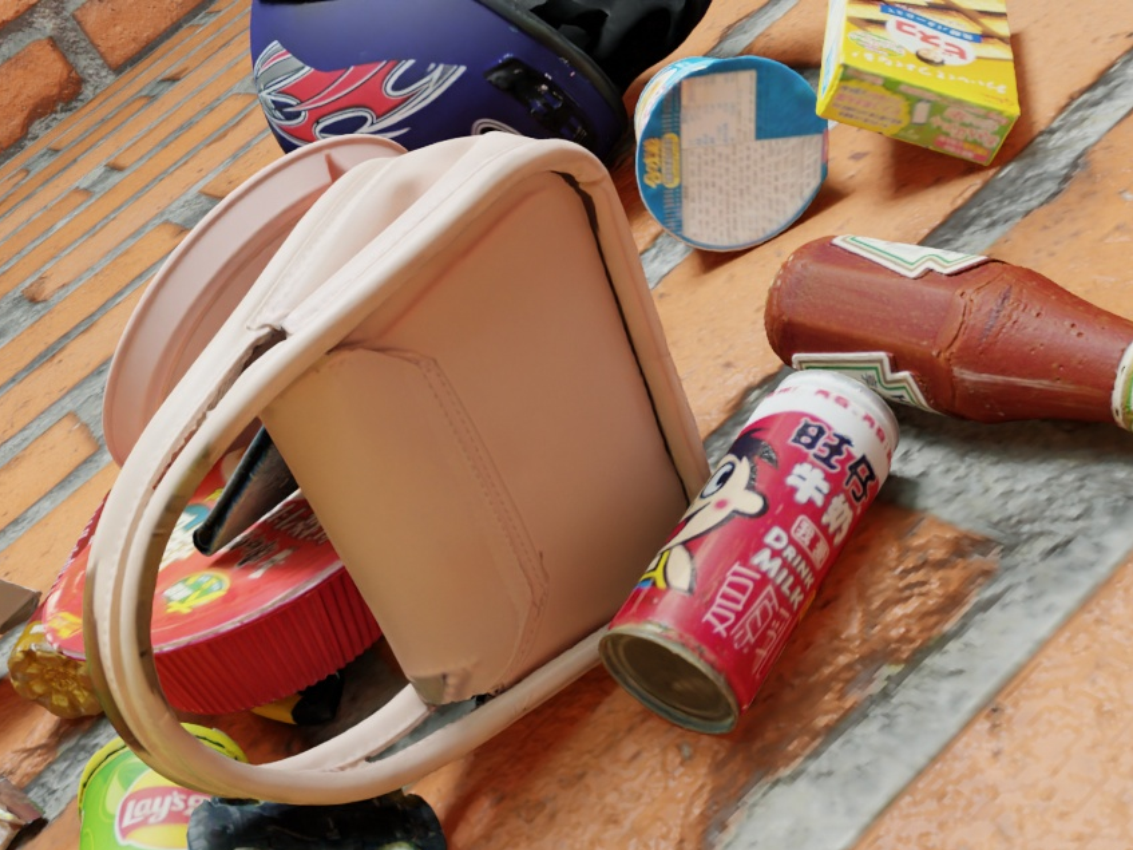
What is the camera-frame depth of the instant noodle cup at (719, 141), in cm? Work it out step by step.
Edges: (634, 153), (826, 153)
True size parallel to the image plane ≈ 10.5 cm
Apparent size = 826 − 634 = 192 px
Focal length ≈ 1230 px
Distance from the camera = focal length × true size / apparent size = 1230 × 10.5 / 192 = 67.3 cm
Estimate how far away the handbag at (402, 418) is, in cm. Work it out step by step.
Edges: (343, 138), (343, 803)
True size parallel to the image plane ≈ 23.1 cm
Apparent size = 803 − 138 = 665 px
Distance from the camera = focal length × true size / apparent size = 1230 × 23.1 / 665 = 42.7 cm
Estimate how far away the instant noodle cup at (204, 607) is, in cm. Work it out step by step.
Edges: (49, 646), (324, 529)
True size parallel to the image plane ≈ 14.0 cm
Apparent size = √((324 − 49)² + (646 − 529)²) = 299 px
Distance from the camera = focal length × true size / apparent size = 1230 × 14.0 / 299 = 57.6 cm
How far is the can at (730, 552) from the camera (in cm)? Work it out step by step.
Edges: (858, 380), (650, 710)
True size parallel to the image plane ≈ 13.9 cm
Apparent size = √((858 − 650)² + (710 − 380)²) = 390 px
Distance from the camera = focal length × true size / apparent size = 1230 × 13.9 / 390 = 43.8 cm
